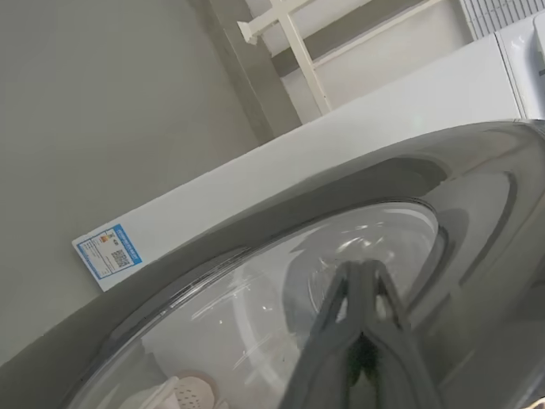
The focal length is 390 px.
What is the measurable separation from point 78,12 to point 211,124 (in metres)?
0.37

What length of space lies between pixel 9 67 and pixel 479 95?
727mm

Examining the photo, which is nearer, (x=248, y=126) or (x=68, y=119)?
(x=68, y=119)

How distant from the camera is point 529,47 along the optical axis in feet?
1.10

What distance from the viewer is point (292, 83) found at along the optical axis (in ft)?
3.93

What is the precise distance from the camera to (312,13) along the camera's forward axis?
43.46 inches

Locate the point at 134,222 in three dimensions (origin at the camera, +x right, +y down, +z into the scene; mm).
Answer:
(-186, 25, 588)

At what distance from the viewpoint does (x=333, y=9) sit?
107.9 centimetres

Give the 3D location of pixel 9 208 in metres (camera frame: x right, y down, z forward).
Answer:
(-0.384, 0.007, 0.658)

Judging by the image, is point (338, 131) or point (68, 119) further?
point (68, 119)

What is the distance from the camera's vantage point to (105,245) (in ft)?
2.04

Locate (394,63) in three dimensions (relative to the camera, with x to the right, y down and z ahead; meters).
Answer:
(0.346, -0.409, 1.068)

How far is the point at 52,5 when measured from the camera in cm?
80.7

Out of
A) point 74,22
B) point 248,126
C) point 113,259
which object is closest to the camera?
point 113,259

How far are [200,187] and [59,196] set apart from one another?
0.31 meters

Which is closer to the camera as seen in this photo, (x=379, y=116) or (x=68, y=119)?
(x=379, y=116)

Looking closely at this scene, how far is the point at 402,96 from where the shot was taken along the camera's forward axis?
39.7 cm

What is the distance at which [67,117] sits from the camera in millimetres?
766

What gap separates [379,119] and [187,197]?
0.893ft

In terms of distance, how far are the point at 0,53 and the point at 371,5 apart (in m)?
0.83

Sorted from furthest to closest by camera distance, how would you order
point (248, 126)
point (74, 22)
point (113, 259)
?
point (248, 126)
point (74, 22)
point (113, 259)

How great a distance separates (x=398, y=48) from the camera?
3.441ft

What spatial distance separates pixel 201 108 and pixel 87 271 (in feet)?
1.72
